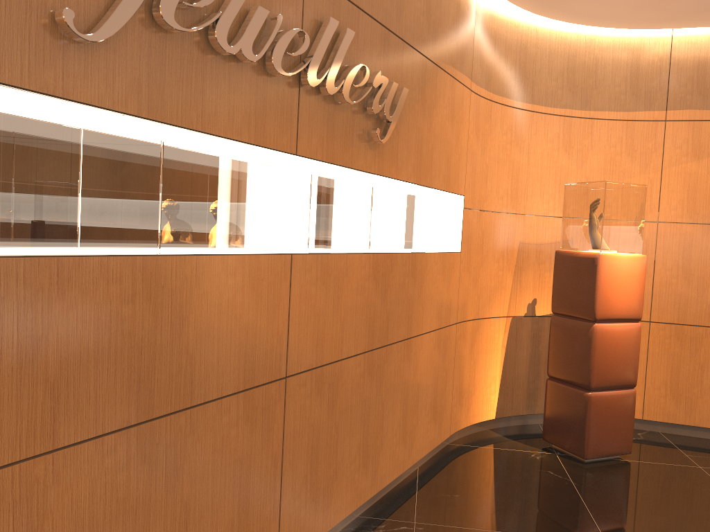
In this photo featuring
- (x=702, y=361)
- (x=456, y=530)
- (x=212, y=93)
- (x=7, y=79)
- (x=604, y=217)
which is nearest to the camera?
(x=7, y=79)

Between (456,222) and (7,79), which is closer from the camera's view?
(7,79)

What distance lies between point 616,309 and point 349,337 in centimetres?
229

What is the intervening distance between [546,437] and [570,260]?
1.36 meters

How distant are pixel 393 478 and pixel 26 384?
252 cm

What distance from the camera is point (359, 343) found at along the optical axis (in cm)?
311

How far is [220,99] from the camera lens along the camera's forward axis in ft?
6.84

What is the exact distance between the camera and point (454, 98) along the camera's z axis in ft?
13.3

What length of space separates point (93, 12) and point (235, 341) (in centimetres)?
116

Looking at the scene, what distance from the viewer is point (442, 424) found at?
14.2 ft

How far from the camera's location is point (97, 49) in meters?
1.65

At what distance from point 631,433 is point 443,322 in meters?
1.68

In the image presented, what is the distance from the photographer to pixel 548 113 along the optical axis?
16.5ft

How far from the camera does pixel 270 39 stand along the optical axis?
7.27ft

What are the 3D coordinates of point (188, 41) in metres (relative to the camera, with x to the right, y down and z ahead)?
(-0.52, -0.71, 1.94)

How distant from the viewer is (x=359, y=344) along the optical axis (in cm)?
312

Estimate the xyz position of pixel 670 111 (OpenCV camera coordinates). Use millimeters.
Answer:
(2585, -1263, 5033)

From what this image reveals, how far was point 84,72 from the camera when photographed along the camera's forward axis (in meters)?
1.62

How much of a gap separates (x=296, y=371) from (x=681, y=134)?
13.3 ft

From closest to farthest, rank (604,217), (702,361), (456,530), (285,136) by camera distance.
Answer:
1. (285,136)
2. (456,530)
3. (604,217)
4. (702,361)

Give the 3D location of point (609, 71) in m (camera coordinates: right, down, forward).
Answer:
(2.11, -1.61, 5.09)

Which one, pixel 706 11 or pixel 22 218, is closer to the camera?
pixel 22 218

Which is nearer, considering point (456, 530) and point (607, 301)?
point (456, 530)
